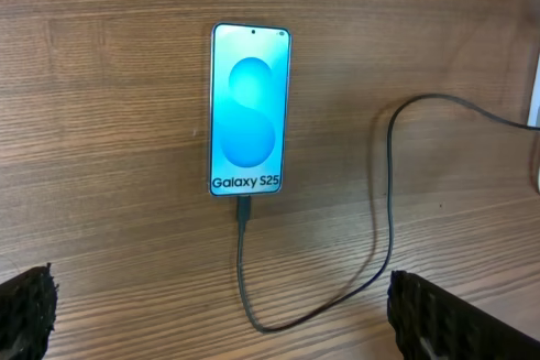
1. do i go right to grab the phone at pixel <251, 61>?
Yes.
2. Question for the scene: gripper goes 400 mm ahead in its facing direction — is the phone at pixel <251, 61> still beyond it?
No.
